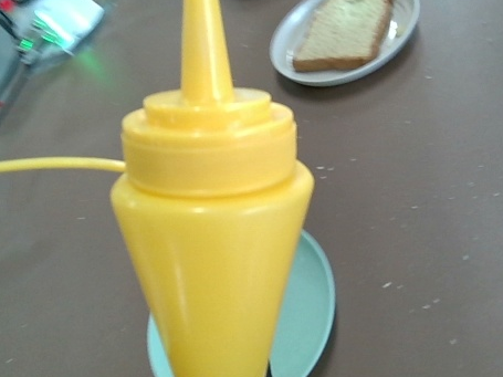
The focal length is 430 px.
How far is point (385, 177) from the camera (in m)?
0.445
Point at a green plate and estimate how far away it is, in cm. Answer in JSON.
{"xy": [305, 322], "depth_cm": 39.2}
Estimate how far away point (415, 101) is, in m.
0.481
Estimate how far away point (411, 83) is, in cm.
49.5
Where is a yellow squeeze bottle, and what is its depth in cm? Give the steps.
Position in the image: (210, 198)
Opposite edges: (115, 185), (300, 231)
Size in the image = sqrt((300 - 115)^2 + (231 - 185)^2) = 191 px
Real size: about 3.9 cm
Depth = focal length * real size / size in the image = 430 * 3.9 / 191 = 8.8 cm
